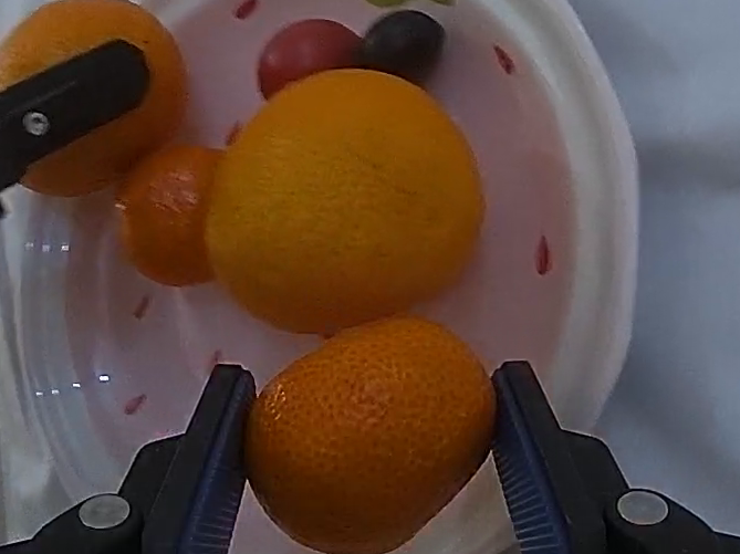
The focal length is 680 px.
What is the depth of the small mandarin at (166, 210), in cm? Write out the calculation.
Physical size: about 3.9 cm
Opposite edges: (161, 285), (172, 145)
Apparent size = sqrt((172 - 161)^2 + (285 - 145)^2) = 140 px
Distance from the camera = focal length * physical size / apparent size = 680 * 3.9 / 140 = 18.9 cm
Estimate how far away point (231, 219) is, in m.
0.140
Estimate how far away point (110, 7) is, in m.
0.172
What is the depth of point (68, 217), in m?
0.225
